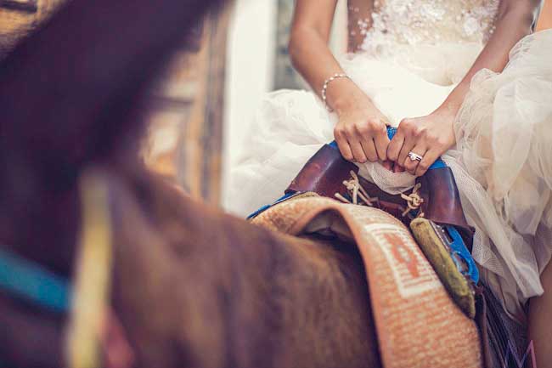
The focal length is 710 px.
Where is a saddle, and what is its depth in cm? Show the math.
Pixel: (408, 207)
Edges: (309, 160), (477, 270)
Apparent span = sqrt((477 - 309)^2 + (270 - 160)^2) = 201 px
True span: about 26.0 cm
Depth = focal length * true span / apparent span = 710 * 26.0 / 201 = 91.8 cm
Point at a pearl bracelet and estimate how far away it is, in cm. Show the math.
Pixel: (328, 84)
Edges: (323, 104), (337, 73)
Apparent span = sqrt((337 - 323)^2 + (104 - 73)^2) = 34 px
True span: about 5.4 cm
Depth = focal length * true span / apparent span = 710 * 5.4 / 34 = 112.8 cm
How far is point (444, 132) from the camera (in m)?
0.99
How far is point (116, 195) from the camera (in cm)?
58.5
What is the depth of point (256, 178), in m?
1.09
